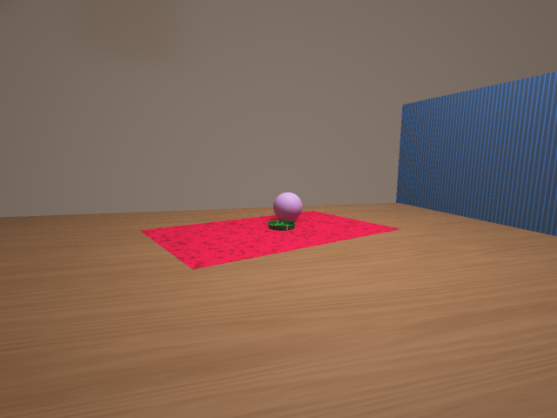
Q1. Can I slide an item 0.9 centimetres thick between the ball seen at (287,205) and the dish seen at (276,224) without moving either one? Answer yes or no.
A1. Yes

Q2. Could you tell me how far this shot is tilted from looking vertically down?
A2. 81°

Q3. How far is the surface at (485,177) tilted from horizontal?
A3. 90°

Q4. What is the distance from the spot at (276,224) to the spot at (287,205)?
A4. 5.0 centimetres

